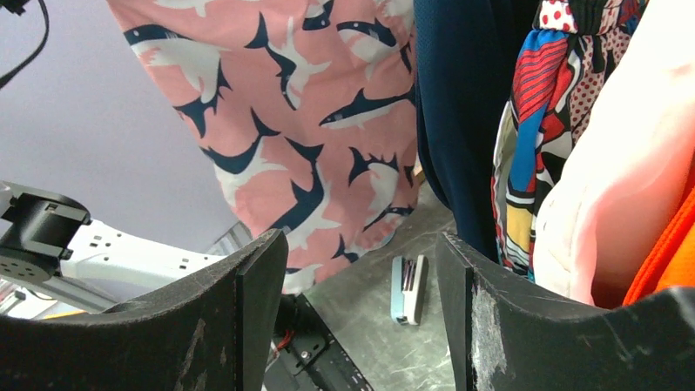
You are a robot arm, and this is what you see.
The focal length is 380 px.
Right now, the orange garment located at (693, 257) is 113mm from the gripper tips.
